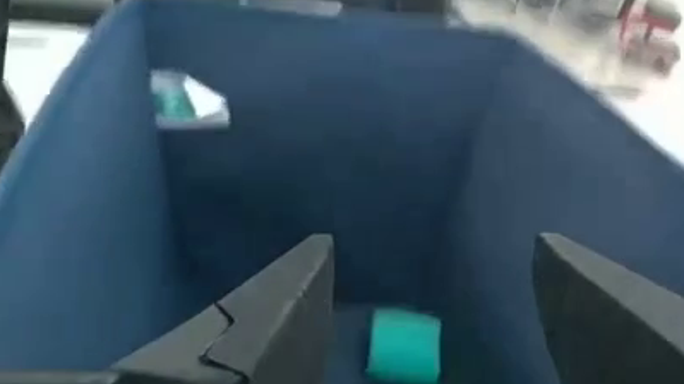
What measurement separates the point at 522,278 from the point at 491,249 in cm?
3.9

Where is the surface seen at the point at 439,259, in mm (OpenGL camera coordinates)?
(80, -54, -450)

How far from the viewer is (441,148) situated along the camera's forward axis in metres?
0.394

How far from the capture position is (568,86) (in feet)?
1.097

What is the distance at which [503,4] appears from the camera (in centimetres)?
378.0

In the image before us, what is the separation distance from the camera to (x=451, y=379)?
0.437 metres

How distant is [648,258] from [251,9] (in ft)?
0.844

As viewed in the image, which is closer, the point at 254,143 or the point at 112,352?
the point at 112,352

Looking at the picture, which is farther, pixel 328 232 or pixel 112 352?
pixel 328 232

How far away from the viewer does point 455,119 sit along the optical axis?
0.382 m

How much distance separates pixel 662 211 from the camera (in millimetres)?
271

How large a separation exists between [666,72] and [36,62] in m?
3.672

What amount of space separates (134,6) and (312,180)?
0.159 meters

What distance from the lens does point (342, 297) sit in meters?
0.461

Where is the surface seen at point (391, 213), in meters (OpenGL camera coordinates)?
(0.038, -0.016, -0.420)

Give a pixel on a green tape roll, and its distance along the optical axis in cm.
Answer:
(405, 348), 41.4 cm

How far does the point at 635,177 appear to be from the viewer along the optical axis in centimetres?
28.8

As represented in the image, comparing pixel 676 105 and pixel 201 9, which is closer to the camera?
pixel 201 9
